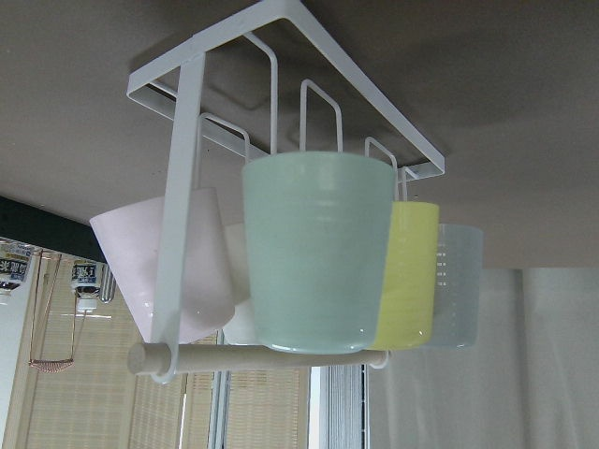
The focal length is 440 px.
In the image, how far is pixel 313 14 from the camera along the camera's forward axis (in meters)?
0.215

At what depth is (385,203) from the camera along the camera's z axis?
193mm

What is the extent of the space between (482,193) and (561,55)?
0.731 feet

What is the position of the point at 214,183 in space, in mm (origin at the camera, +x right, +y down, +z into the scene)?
(-88, -45, 450)

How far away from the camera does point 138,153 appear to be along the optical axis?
0.385 m

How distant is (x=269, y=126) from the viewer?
32.8cm

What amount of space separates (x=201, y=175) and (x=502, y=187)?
0.296 m

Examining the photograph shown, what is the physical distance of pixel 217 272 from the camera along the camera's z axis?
248 mm

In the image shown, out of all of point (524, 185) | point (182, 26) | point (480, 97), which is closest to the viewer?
point (182, 26)

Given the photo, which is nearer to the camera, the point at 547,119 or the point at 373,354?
the point at 547,119

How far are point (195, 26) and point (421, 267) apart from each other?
17.6 cm

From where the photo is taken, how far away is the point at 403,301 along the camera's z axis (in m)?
0.235

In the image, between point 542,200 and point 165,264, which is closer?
point 165,264

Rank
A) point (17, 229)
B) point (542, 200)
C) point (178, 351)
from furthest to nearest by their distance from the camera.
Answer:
point (17, 229), point (542, 200), point (178, 351)

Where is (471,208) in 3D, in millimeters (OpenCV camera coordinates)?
(194, -22, 494)

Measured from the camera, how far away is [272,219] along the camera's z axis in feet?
0.605

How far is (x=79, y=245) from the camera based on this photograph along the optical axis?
62.1 cm

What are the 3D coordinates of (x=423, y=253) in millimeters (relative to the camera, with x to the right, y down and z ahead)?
(68, 14, 240)

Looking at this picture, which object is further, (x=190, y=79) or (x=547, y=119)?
(x=547, y=119)

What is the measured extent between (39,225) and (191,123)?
45.5cm

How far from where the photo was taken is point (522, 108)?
0.289m

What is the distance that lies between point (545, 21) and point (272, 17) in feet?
0.438

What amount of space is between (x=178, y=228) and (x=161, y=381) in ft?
0.228
